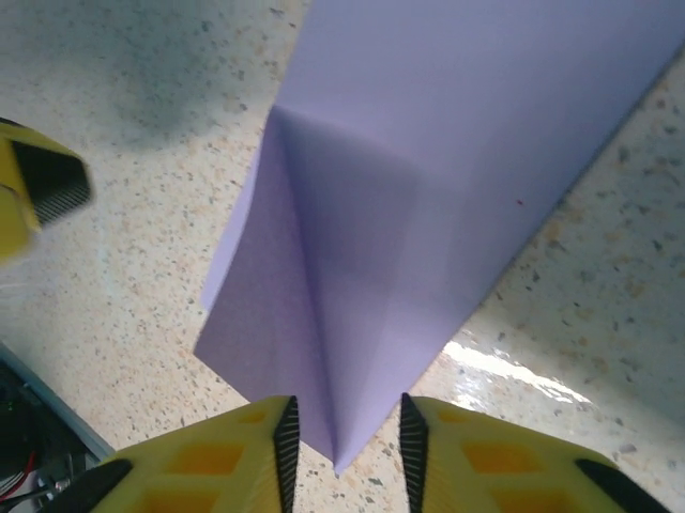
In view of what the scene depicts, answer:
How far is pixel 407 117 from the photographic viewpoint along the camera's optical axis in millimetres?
120

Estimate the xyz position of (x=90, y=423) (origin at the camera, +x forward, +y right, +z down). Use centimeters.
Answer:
(30.9, -18.9, 12.1)

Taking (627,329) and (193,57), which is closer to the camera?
(627,329)

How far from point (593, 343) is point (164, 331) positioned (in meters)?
0.198

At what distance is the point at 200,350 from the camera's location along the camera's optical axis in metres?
0.127

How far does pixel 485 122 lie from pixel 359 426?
10.8 cm

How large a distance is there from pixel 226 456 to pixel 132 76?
199 mm

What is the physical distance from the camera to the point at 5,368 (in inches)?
16.00

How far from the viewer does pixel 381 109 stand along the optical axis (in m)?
0.124

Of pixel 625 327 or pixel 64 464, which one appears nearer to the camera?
pixel 625 327

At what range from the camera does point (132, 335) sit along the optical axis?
245mm

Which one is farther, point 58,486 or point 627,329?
point 58,486

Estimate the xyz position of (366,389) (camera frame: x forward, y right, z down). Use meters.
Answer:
(0.144, 0.008, 0.044)

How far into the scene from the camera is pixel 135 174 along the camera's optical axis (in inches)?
8.47

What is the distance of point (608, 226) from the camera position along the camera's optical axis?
0.095 m

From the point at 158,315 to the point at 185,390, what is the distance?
42 millimetres

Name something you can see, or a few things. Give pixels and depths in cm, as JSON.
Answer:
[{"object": "paper", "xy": [428, 160], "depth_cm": 11.8}]

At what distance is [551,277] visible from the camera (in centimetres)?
10.3
